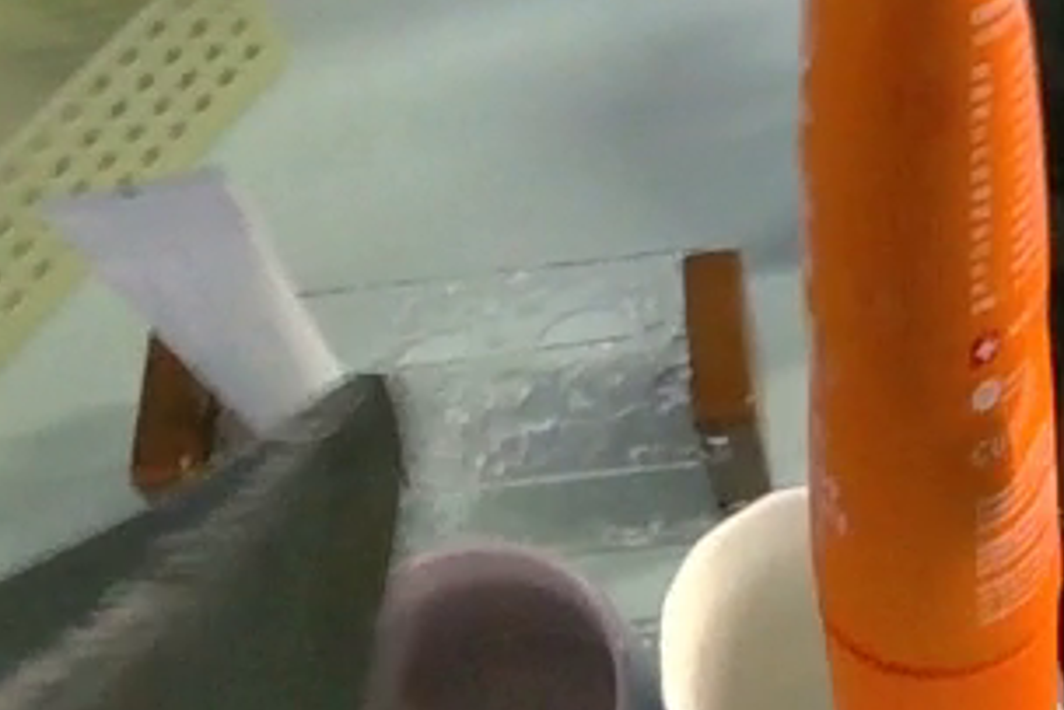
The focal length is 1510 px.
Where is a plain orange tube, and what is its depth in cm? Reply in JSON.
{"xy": [922, 89], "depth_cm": 13.5}
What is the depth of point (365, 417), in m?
0.14
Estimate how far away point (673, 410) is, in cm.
53.0
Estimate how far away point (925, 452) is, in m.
0.15
